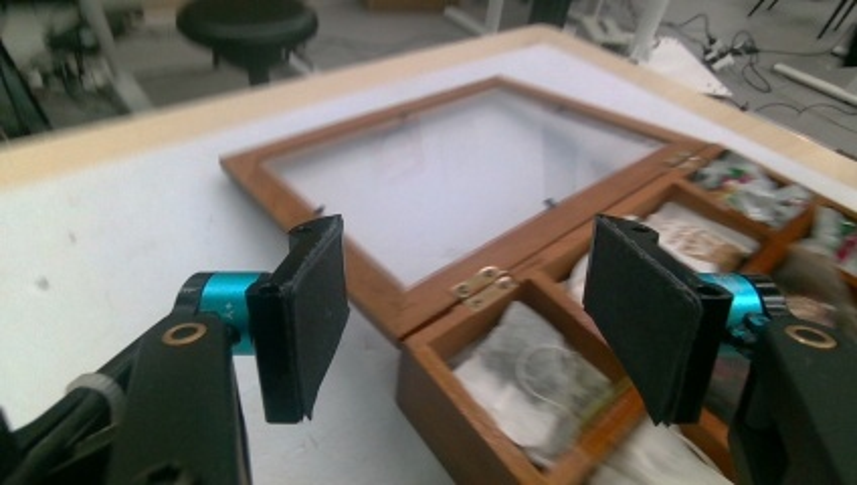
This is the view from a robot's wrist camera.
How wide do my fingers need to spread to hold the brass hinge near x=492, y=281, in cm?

It's about 1.4 centimeters across.

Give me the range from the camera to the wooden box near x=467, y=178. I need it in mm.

The depth is 313 millimeters.

